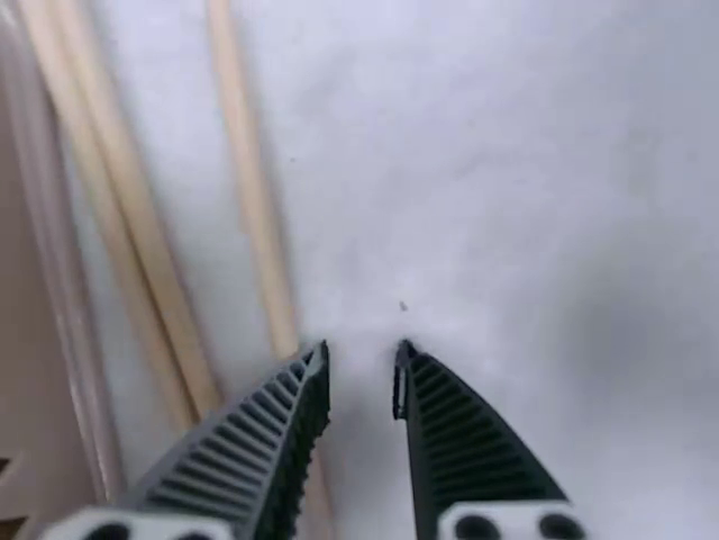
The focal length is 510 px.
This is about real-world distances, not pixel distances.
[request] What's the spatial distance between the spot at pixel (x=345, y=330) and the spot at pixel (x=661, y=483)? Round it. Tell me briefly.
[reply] About 11 cm, straight-line.
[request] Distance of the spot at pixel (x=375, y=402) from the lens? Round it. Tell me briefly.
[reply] Around 14 cm.
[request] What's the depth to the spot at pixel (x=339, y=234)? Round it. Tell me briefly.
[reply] About 12 cm.
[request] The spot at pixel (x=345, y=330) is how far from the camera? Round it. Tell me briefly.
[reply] 13 cm.
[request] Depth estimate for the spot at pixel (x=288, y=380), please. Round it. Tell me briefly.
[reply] 13 cm.
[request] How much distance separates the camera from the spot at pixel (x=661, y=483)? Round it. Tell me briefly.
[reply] Looks like 15 cm.
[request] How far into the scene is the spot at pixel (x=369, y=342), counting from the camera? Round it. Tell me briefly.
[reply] Looks like 13 cm.
